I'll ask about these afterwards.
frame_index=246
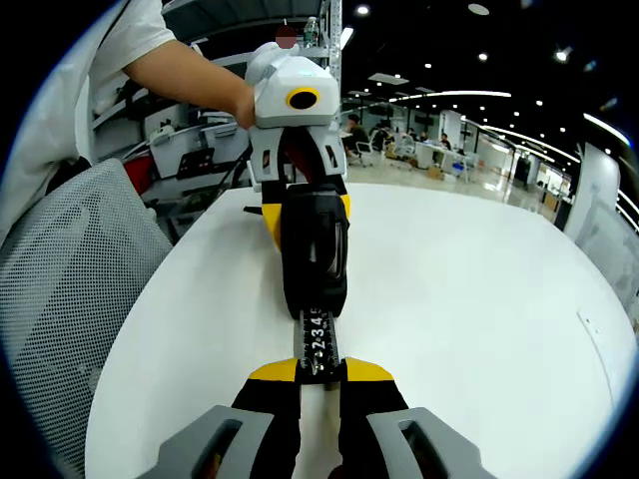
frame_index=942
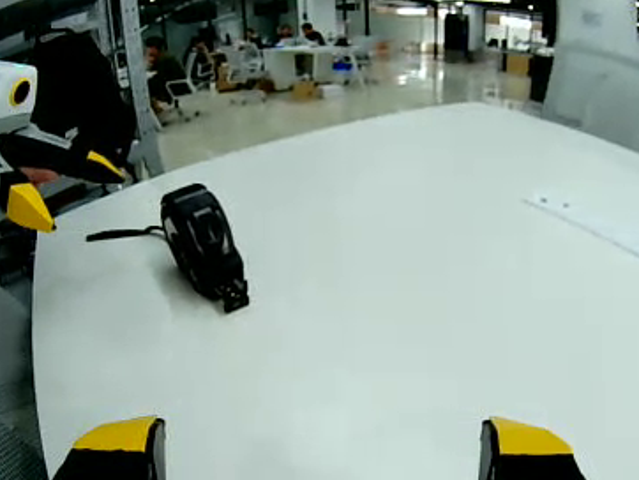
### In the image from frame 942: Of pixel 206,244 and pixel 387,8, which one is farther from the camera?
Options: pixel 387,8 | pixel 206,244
pixel 387,8

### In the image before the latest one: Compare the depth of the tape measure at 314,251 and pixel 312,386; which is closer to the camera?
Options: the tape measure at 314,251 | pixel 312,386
pixel 312,386

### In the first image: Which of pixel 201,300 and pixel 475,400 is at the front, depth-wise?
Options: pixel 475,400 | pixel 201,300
pixel 475,400

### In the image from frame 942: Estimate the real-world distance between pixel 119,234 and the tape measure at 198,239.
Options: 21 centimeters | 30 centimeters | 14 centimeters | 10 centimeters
21 centimeters

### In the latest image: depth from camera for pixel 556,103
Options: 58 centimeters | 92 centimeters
92 centimeters

